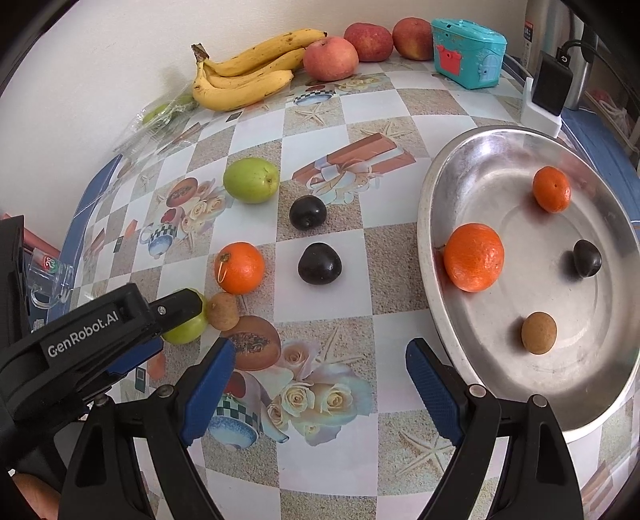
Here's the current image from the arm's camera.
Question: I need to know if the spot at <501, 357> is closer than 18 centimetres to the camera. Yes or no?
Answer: yes

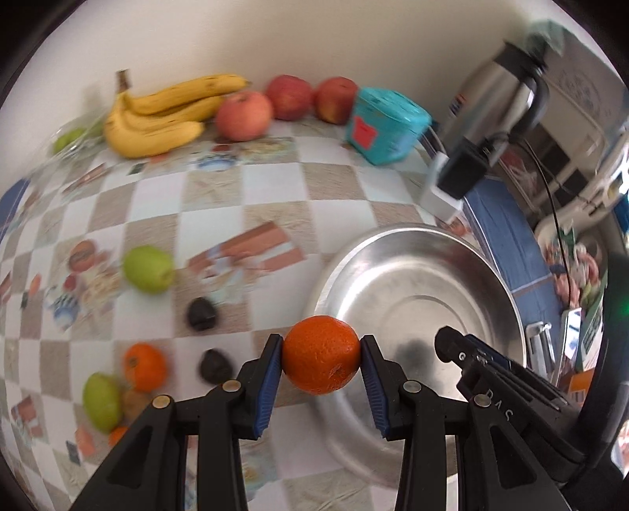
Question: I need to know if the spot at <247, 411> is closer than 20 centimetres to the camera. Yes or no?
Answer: yes

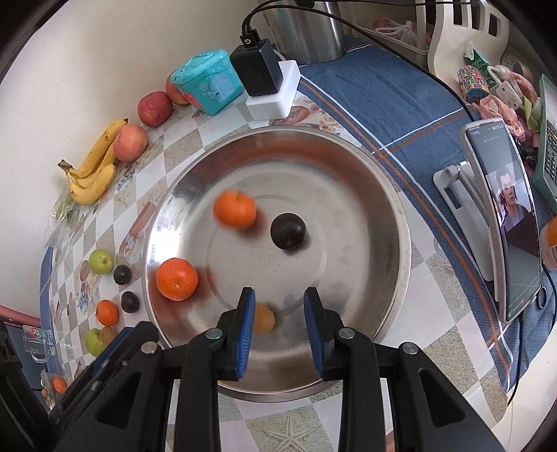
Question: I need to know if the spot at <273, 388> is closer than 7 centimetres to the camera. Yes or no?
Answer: no

